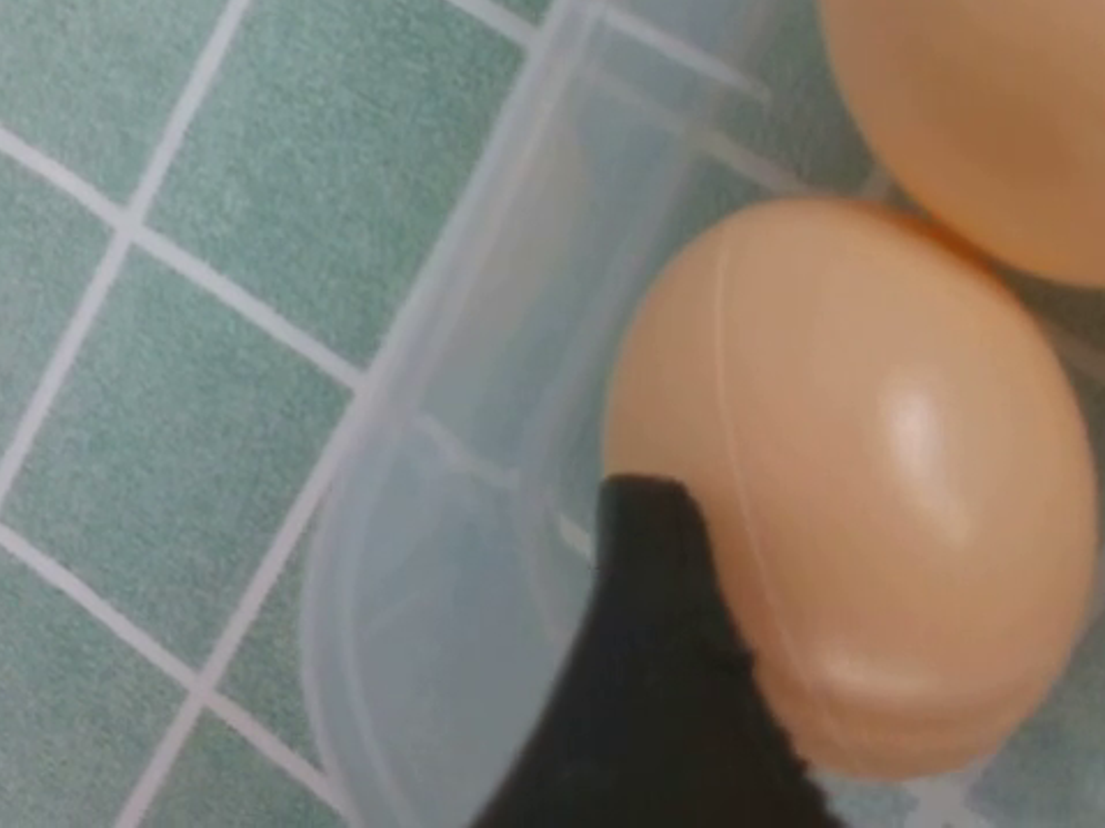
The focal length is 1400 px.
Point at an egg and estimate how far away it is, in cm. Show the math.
Position in the image: (861, 411)
Endpoints: (708, 232), (1035, 710)
Size in pixels = √((1035 - 708)² + (710 - 232)²) = 579 px
Actual size ≈ 4.7 cm
Depth = focal length · actual size / size in pixels = 1400 · 4.7 / 579 = 11.4 cm
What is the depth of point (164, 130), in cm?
17.6
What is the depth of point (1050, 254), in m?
0.114
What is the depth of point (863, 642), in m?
0.107
